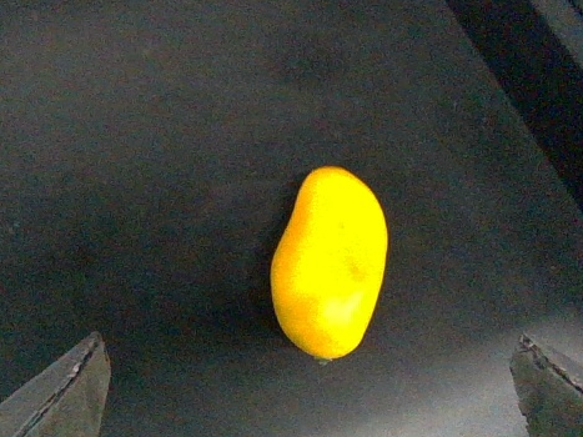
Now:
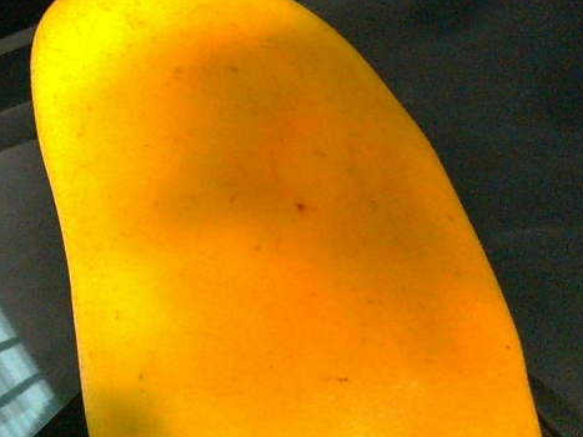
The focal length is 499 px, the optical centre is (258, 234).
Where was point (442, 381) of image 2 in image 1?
moved
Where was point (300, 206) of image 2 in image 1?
moved
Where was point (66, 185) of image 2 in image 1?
moved
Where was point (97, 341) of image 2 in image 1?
moved
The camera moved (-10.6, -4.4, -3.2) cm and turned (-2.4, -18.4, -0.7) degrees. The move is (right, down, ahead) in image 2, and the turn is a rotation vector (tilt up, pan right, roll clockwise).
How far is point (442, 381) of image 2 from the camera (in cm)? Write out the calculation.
Same point in image 1: it moved, so can't triangulate
Depth ≈ 6.3 cm
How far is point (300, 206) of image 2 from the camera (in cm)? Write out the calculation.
Same point in image 1: it moved, so can't triangulate
Depth ≈ 6.4 cm
